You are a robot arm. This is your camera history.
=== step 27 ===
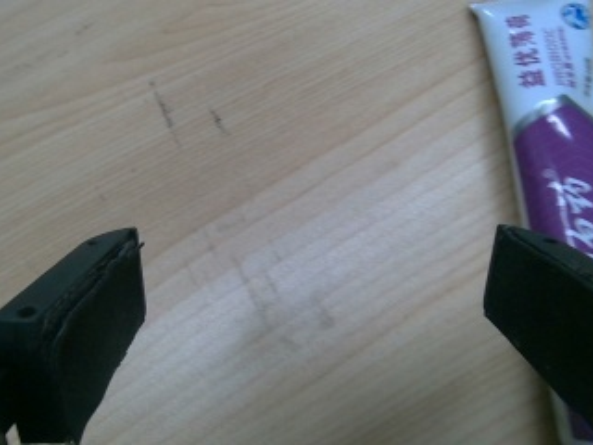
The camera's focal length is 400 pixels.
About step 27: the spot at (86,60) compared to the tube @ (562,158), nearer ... the tube @ (562,158)
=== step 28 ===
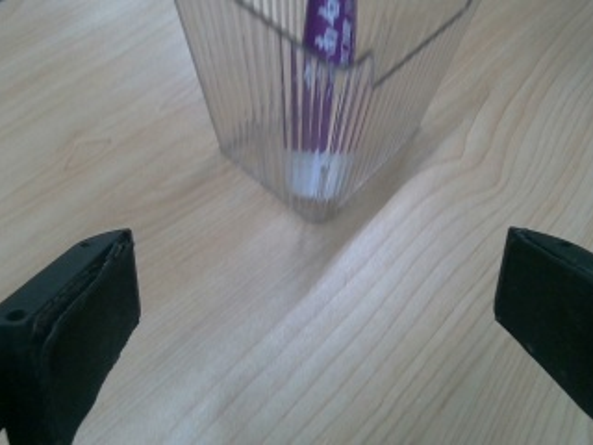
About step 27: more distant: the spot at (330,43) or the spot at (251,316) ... the spot at (330,43)
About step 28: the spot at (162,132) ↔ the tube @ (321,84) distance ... 14.2 centimetres
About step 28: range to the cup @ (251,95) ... 17.0 centimetres
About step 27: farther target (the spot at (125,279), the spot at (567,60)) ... the spot at (567,60)
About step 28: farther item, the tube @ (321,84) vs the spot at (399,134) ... the spot at (399,134)
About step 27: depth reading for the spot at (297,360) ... 15.1 centimetres
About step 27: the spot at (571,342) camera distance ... 7.7 centimetres
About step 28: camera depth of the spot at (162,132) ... 24.3 centimetres
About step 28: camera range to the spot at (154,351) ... 17.9 centimetres
